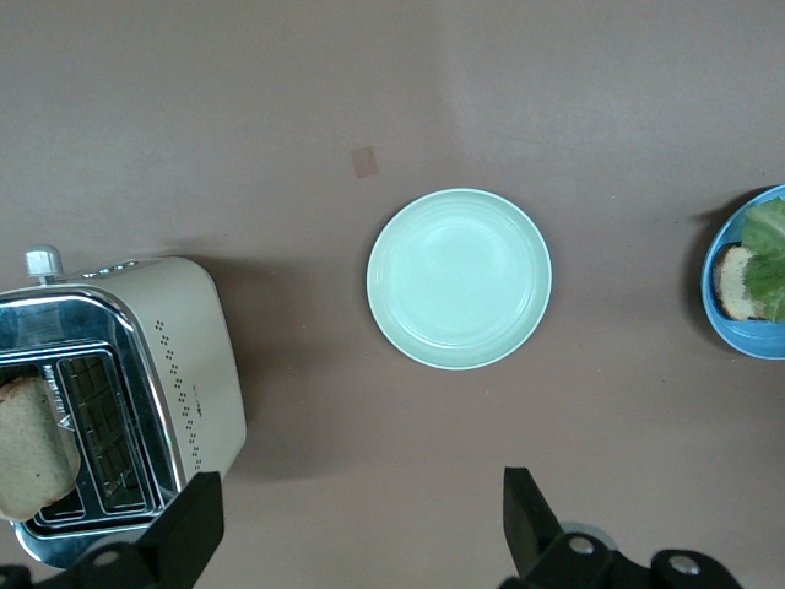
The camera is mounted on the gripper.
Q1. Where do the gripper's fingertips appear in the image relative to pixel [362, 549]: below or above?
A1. above

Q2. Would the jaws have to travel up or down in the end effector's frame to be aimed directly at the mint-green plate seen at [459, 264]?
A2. up

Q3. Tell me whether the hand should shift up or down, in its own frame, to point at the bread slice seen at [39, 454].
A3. down

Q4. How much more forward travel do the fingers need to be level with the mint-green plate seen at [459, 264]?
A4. 36.7 centimetres

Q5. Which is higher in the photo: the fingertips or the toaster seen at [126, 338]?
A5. the toaster seen at [126, 338]

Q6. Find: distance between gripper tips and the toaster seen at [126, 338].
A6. 27.8 centimetres

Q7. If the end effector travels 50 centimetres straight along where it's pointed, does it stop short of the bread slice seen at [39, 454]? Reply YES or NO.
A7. NO

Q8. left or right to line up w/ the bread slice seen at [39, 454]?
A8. left

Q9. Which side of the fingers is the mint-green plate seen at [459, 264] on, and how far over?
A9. 7.9 centimetres to the right

